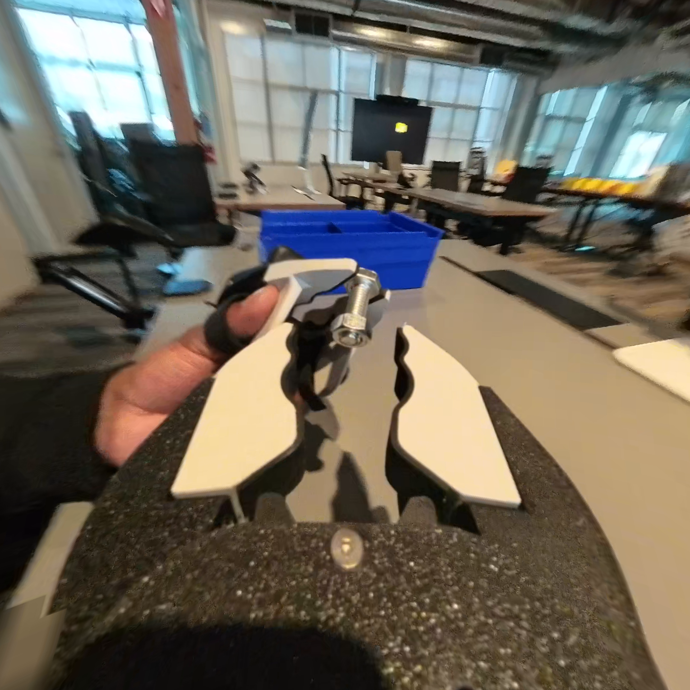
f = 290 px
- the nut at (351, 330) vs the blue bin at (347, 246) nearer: the nut
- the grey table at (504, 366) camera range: 0.34 meters
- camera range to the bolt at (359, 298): 0.13 meters
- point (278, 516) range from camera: 0.06 meters
